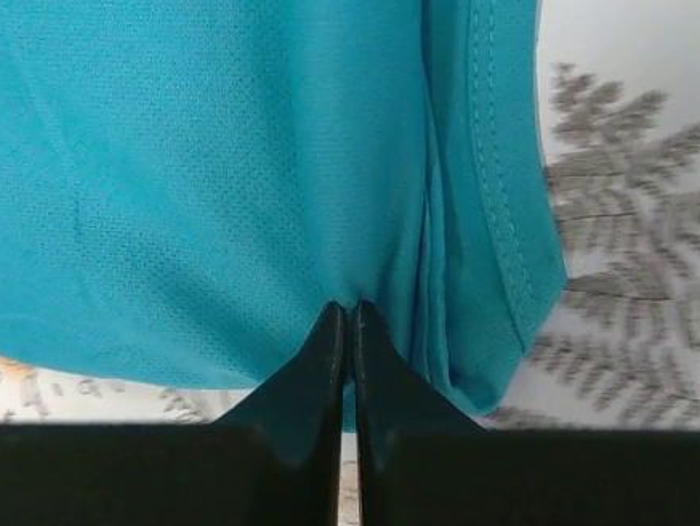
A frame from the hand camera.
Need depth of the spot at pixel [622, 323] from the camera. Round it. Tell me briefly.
5 inches or so.
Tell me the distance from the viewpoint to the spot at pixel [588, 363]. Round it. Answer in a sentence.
That's 6 inches.
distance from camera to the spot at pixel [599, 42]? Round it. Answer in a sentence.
It's roughly 5 inches from the lens.
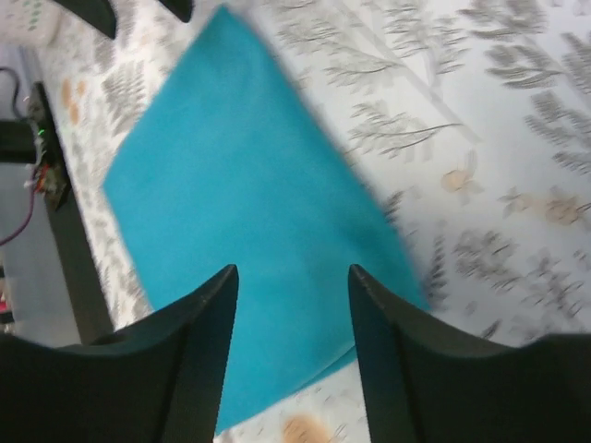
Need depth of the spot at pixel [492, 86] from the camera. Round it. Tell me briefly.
6 inches or so.
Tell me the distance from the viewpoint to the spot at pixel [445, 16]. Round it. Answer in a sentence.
That's 6 inches.
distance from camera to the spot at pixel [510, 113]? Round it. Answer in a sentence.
It's roughly 6 inches from the lens.
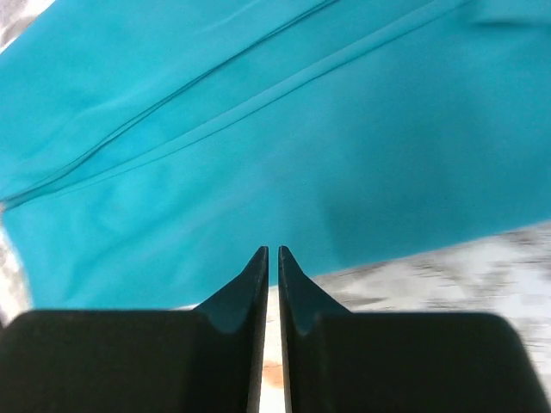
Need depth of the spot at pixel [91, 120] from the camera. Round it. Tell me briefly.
9 inches or so.
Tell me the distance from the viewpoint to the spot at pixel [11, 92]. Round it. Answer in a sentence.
That's 10 inches.
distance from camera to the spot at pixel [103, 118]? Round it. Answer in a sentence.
It's roughly 9 inches from the lens.
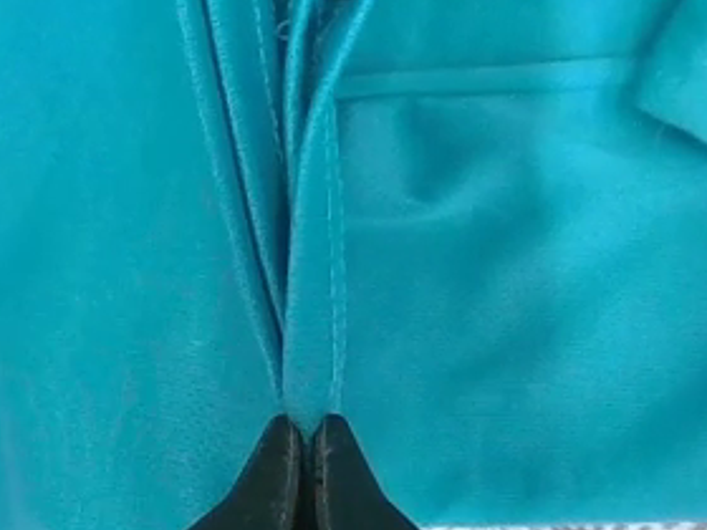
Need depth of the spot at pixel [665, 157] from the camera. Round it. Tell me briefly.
9 inches or so.
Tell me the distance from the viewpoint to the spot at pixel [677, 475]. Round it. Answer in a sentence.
That's 9 inches.
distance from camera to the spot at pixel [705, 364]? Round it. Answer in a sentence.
It's roughly 9 inches from the lens.
